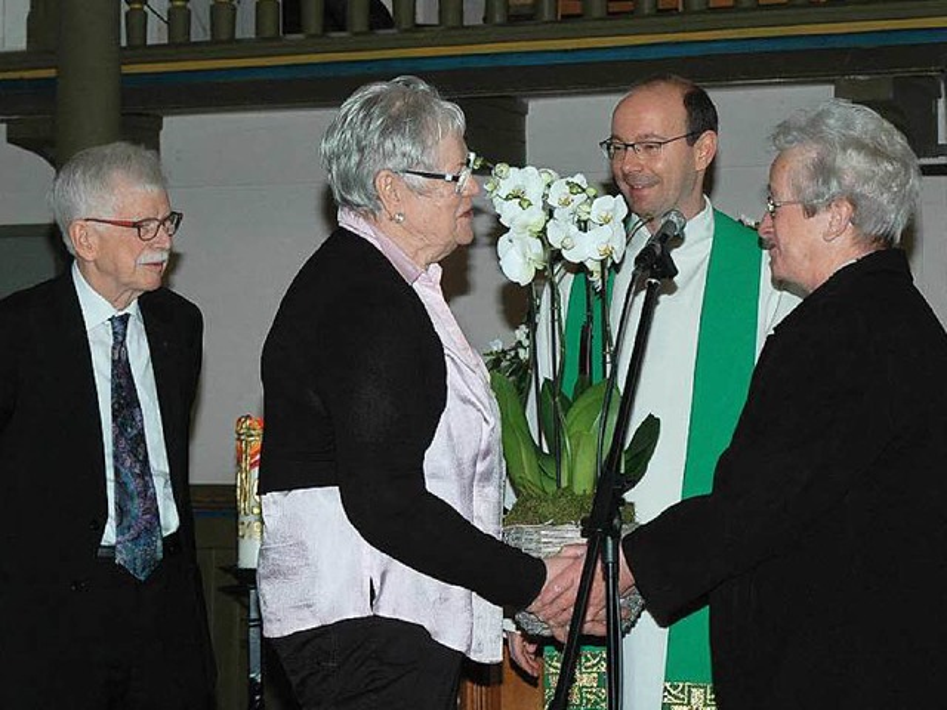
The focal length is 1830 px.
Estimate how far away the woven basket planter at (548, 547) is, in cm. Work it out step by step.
Opposite edges: (502, 528), (634, 528)
Real span: about 27.1 cm
Apparent span = 634 - 502 = 132 px
Distance = focal length * real span / apparent span = 1830 * 27.1 / 132 = 375.7 cm
